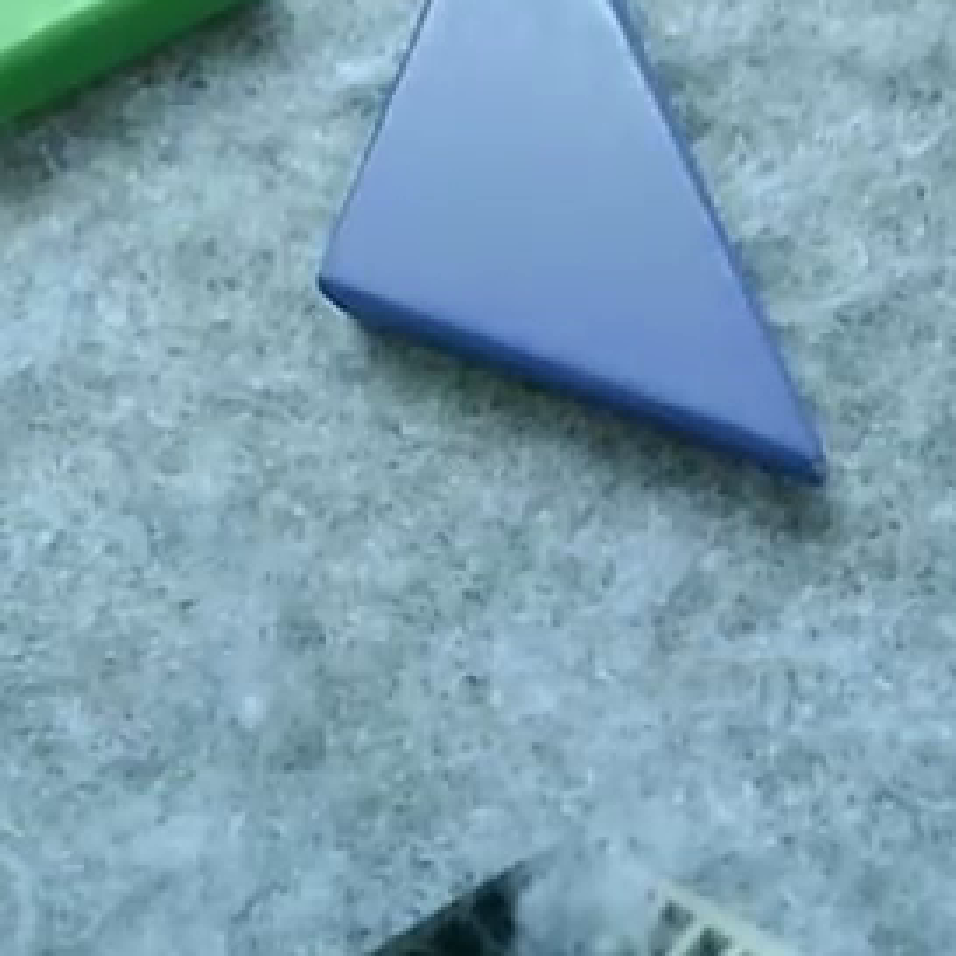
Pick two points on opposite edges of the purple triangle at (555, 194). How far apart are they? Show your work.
Actual span ≈ 3.2 cm
Opposite edges: (329, 297), (684, 137)
Span in pixels = √((684 - 329)² + (297 - 137)²) = 389 px
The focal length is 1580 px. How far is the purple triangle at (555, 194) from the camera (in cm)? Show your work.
Distance from the camera = focal length · actual span / span in pixels = 1580 · 3.2 / 389 = 13.0 cm
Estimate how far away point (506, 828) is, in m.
0.14
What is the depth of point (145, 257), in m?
0.15
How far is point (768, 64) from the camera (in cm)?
13.8
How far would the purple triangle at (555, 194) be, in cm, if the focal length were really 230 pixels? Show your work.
Distance from the camera = focal length · actual span / span in pixels = 230 · 3.2 / 389 = 1.9 cm
